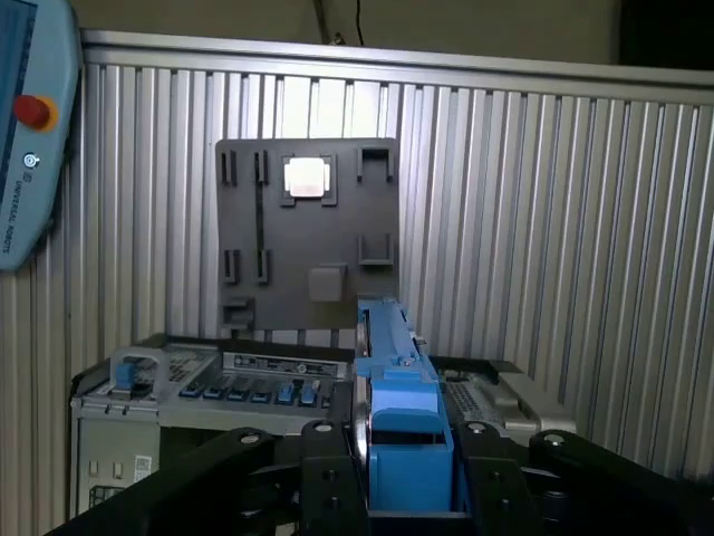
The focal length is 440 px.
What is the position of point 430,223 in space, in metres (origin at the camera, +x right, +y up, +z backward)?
(0.083, 0.057, -0.511)

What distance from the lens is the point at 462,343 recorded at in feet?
1.72

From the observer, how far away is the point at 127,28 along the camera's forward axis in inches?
50.35

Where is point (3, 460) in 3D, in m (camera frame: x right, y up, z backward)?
(-0.435, -0.230, -0.537)

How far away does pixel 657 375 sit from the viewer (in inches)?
20.91

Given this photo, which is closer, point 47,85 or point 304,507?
point 304,507

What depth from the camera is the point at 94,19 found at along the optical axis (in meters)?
1.28

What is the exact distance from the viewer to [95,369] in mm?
380

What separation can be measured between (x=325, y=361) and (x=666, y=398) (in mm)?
420

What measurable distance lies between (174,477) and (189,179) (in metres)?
0.47

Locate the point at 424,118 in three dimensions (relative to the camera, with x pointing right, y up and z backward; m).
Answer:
(0.076, 0.175, -0.500)

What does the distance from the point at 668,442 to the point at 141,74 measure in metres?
0.77

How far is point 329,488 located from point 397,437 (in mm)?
38

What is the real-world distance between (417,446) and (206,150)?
1.536 ft

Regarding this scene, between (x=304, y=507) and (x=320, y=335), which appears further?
(x=320, y=335)

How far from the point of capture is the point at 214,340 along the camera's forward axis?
0.52m

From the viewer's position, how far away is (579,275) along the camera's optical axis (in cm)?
51.7

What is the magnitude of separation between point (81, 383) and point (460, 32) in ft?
4.28

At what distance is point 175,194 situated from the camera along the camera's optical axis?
19.91 inches

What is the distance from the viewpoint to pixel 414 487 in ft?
0.37

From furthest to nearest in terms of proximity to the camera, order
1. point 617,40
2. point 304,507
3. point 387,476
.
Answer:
point 617,40 → point 387,476 → point 304,507

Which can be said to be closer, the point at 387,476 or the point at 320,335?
the point at 387,476

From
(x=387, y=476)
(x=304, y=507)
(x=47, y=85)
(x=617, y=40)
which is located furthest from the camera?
(x=617, y=40)
